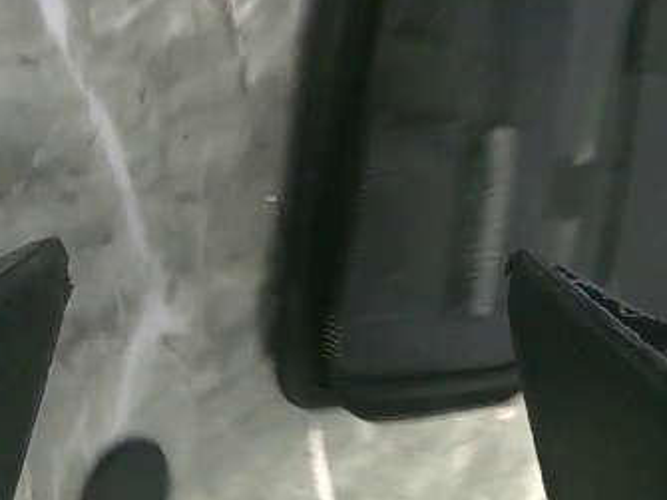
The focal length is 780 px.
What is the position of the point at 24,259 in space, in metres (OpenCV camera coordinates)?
(-0.053, 0.002, 0.133)

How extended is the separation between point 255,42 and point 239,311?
0.065 m

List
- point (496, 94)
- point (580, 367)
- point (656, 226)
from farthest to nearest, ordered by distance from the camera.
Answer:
point (656, 226), point (496, 94), point (580, 367)

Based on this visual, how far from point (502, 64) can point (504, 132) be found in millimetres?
19

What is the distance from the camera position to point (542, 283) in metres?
0.130

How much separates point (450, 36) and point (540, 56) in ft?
0.117

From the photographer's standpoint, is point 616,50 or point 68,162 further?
point 616,50

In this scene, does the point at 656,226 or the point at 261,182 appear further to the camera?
the point at 656,226

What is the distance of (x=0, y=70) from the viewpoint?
149 millimetres

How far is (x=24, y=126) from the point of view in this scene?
154 millimetres

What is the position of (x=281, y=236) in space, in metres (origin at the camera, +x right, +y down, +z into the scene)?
(-0.013, -0.004, 0.194)

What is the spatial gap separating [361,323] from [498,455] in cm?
8.9

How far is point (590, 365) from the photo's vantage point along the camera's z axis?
4.26 inches

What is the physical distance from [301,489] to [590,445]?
0.121 meters

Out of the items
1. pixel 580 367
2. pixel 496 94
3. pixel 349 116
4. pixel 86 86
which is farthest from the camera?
pixel 496 94

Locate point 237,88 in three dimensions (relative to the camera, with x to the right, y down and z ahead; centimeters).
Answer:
(-2.2, -3.7, 17.8)

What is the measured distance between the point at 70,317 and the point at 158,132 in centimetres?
4.4

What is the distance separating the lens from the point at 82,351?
0.172 meters

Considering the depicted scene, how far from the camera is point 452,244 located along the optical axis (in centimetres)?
21.5

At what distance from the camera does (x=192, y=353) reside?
0.188m

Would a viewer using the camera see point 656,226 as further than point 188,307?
Yes

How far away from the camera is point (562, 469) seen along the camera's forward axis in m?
0.122

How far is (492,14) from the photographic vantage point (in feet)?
0.666
